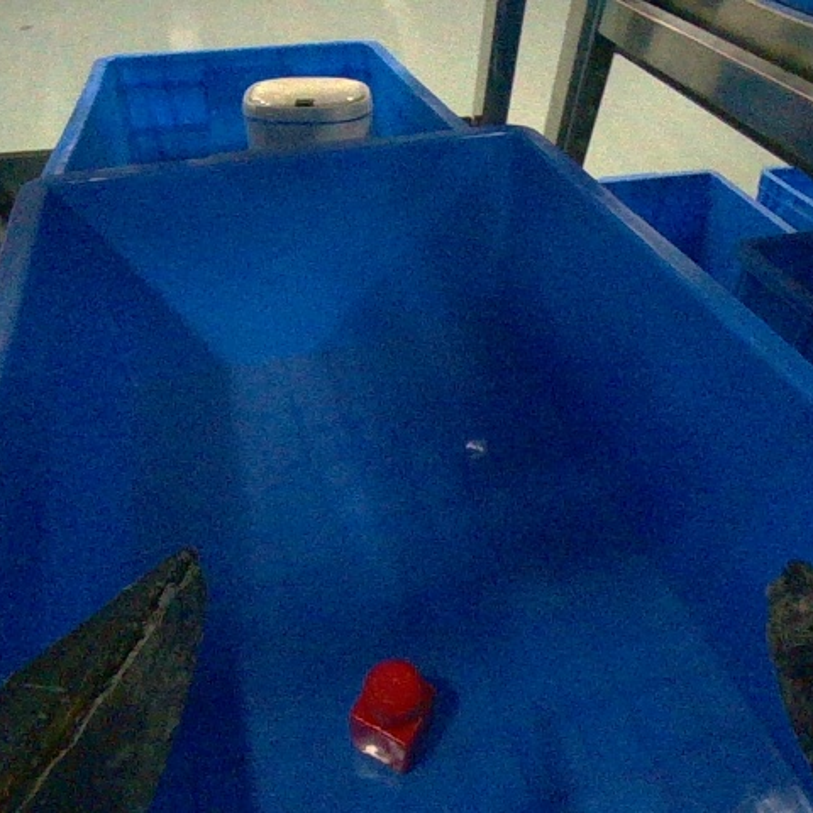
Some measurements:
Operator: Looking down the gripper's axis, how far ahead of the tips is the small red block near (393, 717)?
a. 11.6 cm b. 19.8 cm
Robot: a. 11.6 cm
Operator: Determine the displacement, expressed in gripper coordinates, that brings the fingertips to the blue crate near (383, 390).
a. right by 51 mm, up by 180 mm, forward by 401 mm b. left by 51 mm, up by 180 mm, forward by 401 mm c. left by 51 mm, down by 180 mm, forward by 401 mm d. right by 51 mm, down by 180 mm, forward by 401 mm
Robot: c. left by 51 mm, down by 180 mm, forward by 401 mm
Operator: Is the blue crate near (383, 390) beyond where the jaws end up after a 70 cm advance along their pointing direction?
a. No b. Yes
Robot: a. No
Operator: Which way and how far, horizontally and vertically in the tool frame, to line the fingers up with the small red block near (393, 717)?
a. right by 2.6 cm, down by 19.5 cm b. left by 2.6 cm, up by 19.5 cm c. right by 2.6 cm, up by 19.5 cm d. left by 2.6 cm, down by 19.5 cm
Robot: d. left by 2.6 cm, down by 19.5 cm
